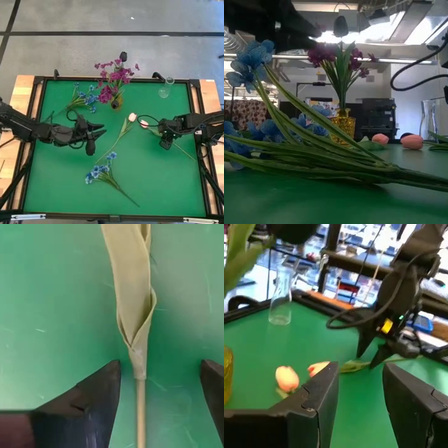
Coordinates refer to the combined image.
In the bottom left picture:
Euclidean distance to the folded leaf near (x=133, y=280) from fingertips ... 5 cm
